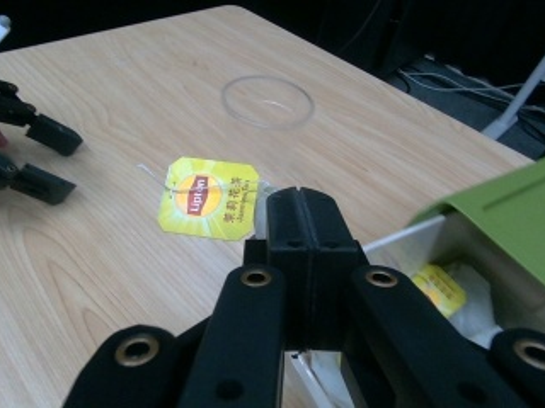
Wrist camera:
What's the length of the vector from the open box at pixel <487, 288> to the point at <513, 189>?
About 5.8 centimetres.
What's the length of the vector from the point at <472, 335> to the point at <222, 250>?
About 17.5 centimetres.
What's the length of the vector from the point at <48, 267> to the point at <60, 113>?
About 19.5 centimetres.
